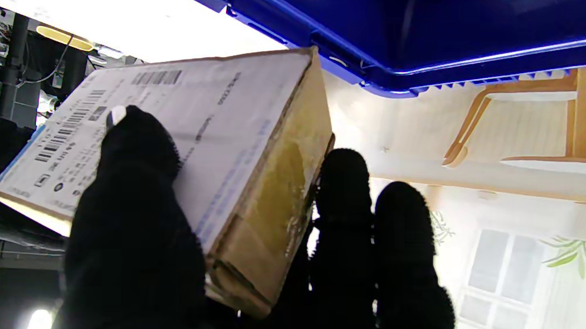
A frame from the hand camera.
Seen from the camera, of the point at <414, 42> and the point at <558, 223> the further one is the point at <558, 223>.
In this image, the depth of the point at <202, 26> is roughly 594 millimetres.
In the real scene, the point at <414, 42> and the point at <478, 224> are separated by 375 millimetres, point to point.
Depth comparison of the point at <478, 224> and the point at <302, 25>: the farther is the point at <478, 224>.
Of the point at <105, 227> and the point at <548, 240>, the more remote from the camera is the point at <548, 240>.
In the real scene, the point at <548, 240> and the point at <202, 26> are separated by 651 millimetres, point to point.
